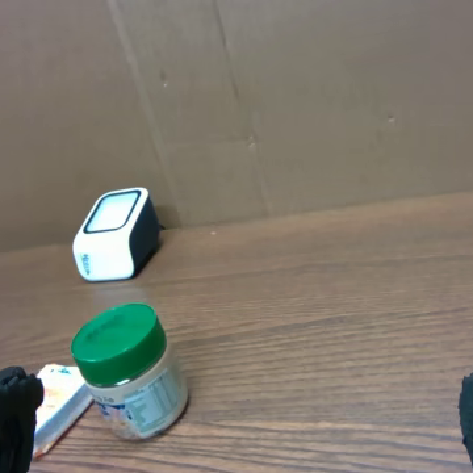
Jaw opening for the jar at pixel (122, 354)?
0.062 m

Distance of the jar at pixel (122, 354) from the lens?
0.291 m

Longest visible extent of the jar at pixel (122, 354)?
0.101 m

